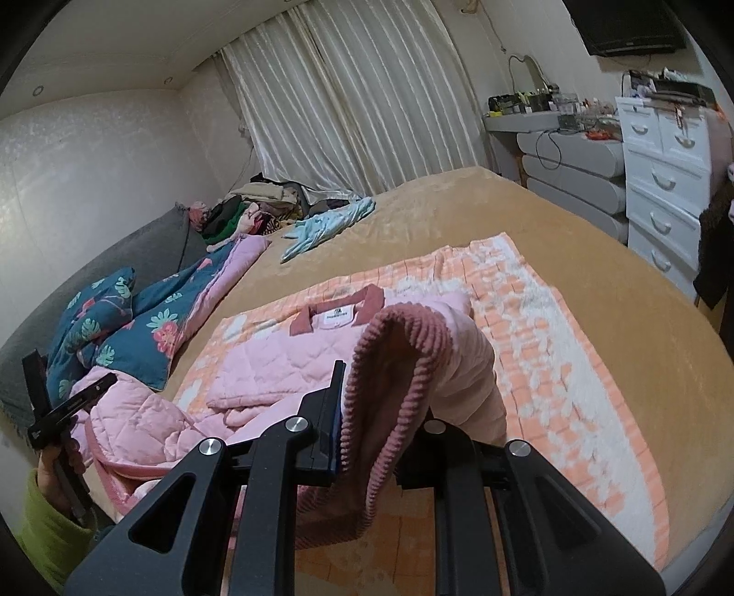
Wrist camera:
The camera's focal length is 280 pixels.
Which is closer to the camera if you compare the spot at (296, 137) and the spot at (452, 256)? The spot at (452, 256)
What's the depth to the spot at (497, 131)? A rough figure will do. 7 feet
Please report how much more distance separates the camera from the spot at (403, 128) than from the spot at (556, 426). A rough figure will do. 7 feet
